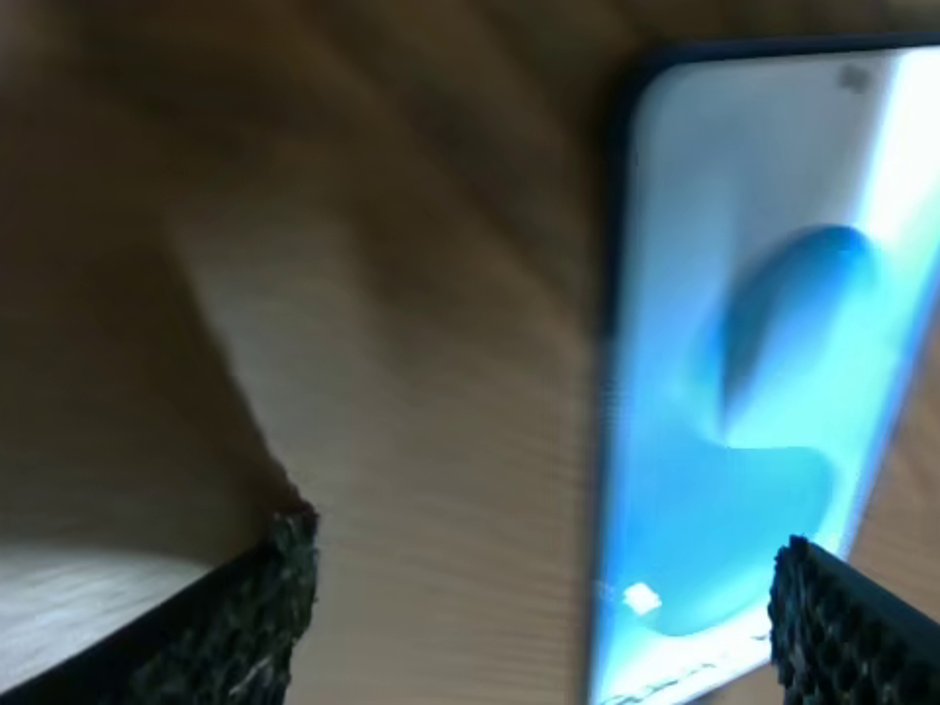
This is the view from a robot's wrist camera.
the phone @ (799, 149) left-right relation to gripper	right
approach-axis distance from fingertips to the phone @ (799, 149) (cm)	2.7
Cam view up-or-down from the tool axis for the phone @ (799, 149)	up
